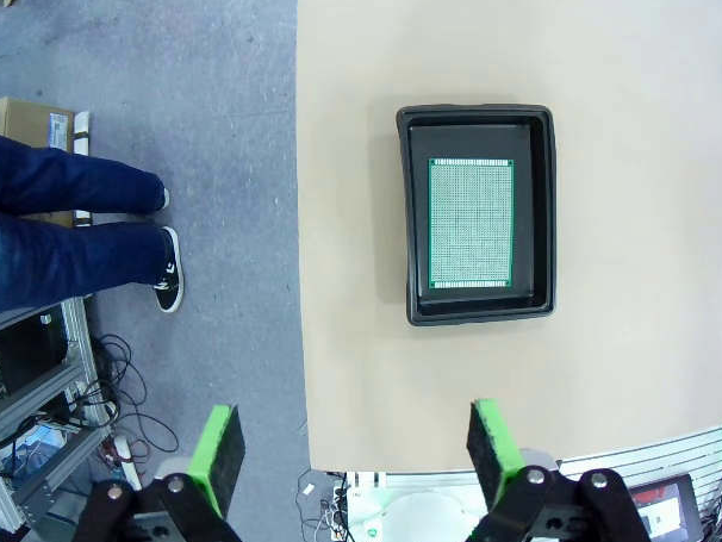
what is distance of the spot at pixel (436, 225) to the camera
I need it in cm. 38.7 centimeters
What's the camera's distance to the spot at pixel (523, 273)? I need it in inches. 15.4 inches
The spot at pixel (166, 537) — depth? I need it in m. 0.087 meters
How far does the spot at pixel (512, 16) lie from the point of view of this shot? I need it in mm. 345 millimeters
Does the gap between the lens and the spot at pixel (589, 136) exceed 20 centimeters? Yes
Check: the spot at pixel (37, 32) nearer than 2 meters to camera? Yes
